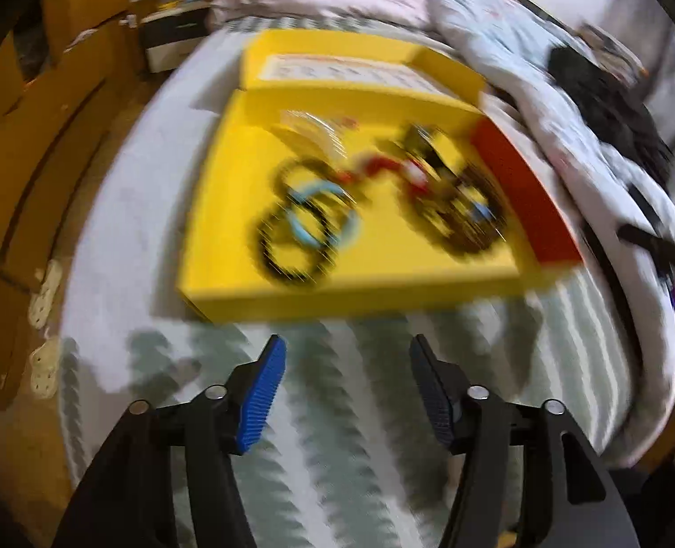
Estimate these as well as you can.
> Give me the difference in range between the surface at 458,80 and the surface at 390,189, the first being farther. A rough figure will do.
about 3 inches
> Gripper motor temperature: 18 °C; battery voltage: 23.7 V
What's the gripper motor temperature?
The gripper motor temperature is 18 °C.
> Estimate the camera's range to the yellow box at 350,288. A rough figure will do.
about 6 inches
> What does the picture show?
A two-fingered gripper is over a bed with a patterned cover, facing an open box that holds bracelets and other small accessories.
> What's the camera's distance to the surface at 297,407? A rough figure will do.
about 7 inches
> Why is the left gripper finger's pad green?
It isn't green; it's blue.
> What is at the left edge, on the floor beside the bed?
It is a pair of light-colored shoes or sandals.
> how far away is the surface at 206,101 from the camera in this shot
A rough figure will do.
about 12 inches
